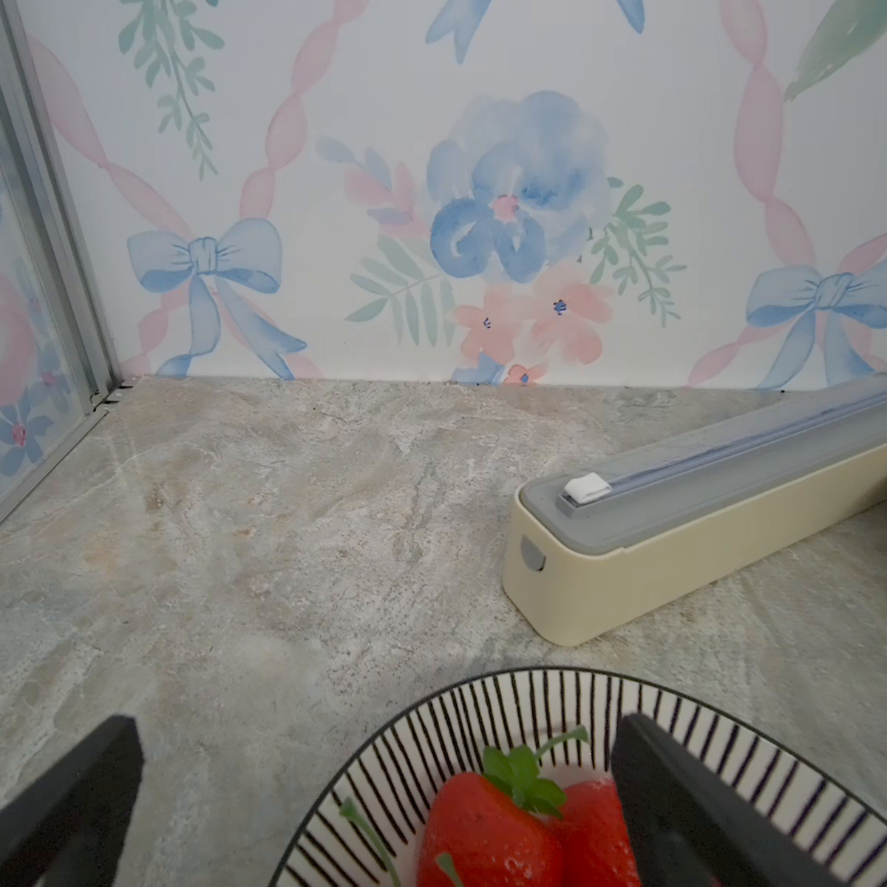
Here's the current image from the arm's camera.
Compute the lateral displacement of the plate seen at (x=516, y=707) from the center of the fingertips. right by 5.0 centimeters
How far does the hand have to reach forward to get level with the plate seen at (x=516, y=707)? around 6.1 centimeters
